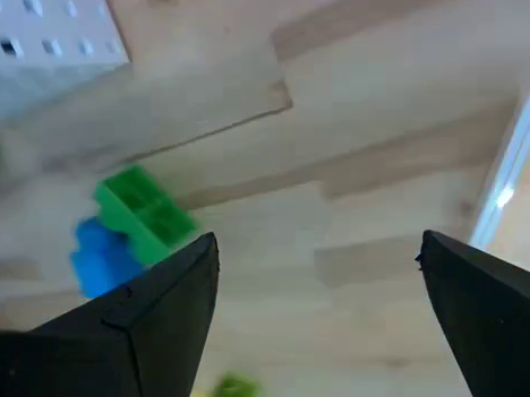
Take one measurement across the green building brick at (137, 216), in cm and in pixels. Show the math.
True size ≈ 3.9 cm
Endpoints: (120, 232), (164, 192)
Size in the image = sqrt((164 - 120)^2 + (232 - 192)^2) = 59 px
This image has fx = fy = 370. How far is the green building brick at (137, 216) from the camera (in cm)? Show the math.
Distance from the camera = focal length * true size / size in the image = 370 * 3.9 / 59 = 24.5 cm
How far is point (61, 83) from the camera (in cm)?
22.4
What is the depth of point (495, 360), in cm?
7.5
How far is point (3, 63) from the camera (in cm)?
15.7
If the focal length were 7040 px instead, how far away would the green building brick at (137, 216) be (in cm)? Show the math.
Distance from the camera = focal length * true size / size in the image = 7040 * 3.9 / 59 = 465.4 cm
